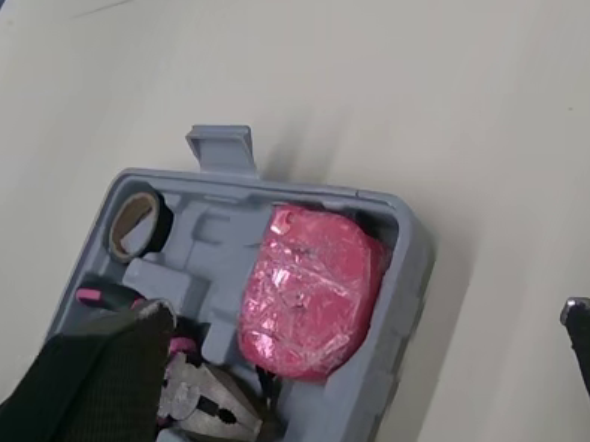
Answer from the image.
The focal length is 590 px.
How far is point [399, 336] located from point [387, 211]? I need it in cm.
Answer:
3.9
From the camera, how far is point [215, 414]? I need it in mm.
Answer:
204
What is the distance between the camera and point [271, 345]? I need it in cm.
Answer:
19.4
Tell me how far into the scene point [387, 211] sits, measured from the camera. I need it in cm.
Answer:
18.0
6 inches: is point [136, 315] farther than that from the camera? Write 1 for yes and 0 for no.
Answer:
0
